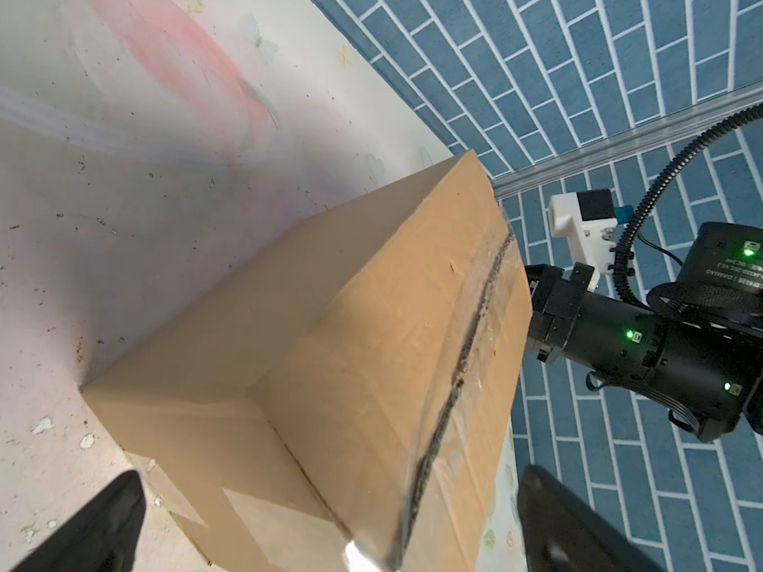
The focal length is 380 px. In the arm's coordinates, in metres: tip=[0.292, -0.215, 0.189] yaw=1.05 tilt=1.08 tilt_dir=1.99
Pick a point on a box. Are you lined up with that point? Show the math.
Box: pixel (314, 404)
Going straight down, the gripper lands at: (75, 443)
Offset right in the image ≈ 0.005 m
Offset up in the image ≈ 0.018 m
Image right, in the arm's axes = (cos(yaw), sin(yaw)) = (cos(1.05), sin(1.05)) = (0.498, 0.867)
Image up, in the arm's axes = (-sin(yaw), cos(yaw)) = (-0.867, 0.498)
Move = offset right × image right + offset up × image up = 0.005 × (0.498, 0.867) + 0.018 × (-0.867, 0.498) = (-0.013, 0.013) m
New position = tip + move = (0.292, -0.215) + (-0.013, 0.013) = (0.279, -0.202) m
Distance to move = √((-0.013)² + 0.013²) = 0.018 m
Lined up (within 0.02 m)? 0.018 < 0.02, so yes
